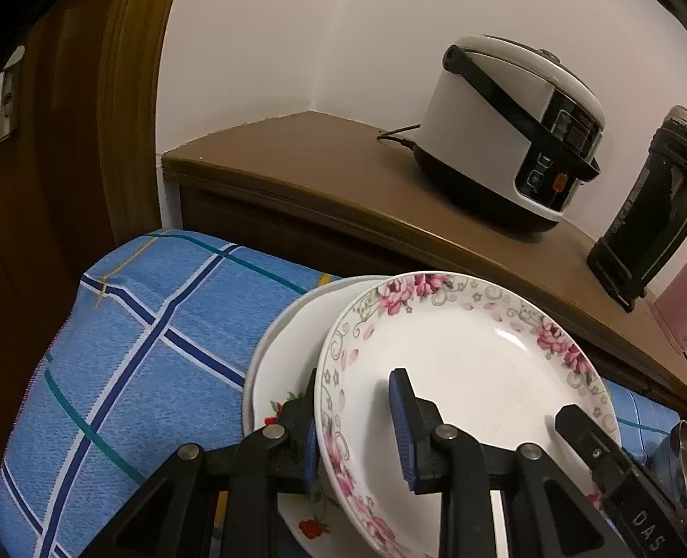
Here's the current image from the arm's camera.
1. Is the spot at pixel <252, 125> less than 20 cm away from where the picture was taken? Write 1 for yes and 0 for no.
0
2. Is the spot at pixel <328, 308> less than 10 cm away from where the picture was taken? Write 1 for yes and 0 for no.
0
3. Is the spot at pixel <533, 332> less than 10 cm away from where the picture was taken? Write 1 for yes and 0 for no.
0
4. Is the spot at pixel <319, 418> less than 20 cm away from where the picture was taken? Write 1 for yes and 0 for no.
1
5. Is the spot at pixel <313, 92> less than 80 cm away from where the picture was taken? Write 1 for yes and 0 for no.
1
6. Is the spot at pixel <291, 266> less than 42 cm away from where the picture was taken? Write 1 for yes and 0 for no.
1
